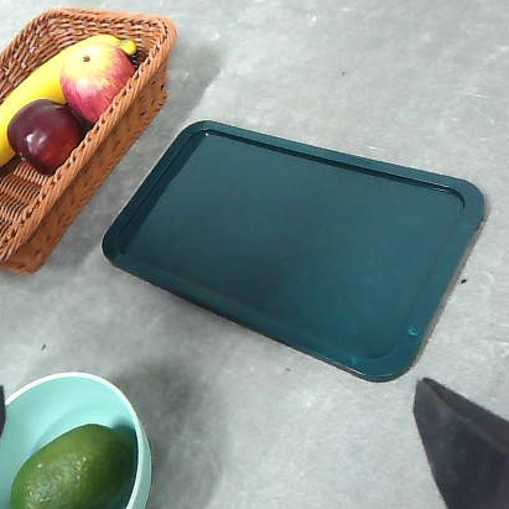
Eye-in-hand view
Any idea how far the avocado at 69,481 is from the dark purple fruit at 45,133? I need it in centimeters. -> 29.4 centimeters
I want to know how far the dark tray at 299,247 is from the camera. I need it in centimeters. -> 41.4 centimeters
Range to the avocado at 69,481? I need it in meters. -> 0.331 meters
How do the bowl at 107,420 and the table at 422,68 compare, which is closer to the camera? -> the bowl
